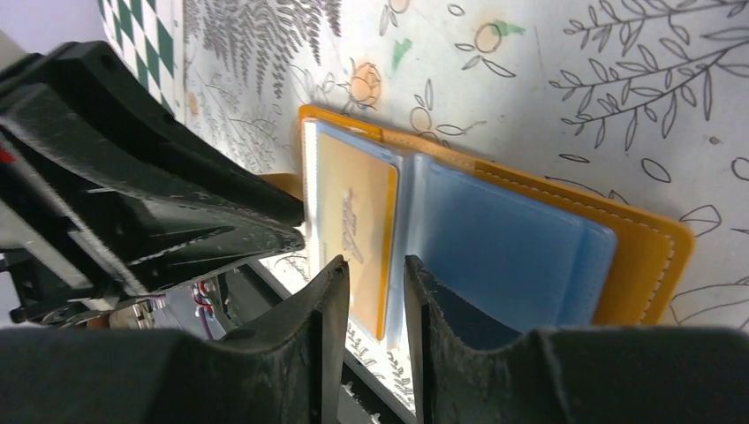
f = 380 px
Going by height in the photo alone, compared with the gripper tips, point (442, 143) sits higher.
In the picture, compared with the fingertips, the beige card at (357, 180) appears higher.
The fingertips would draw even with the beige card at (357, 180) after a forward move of 3.2 centimeters.
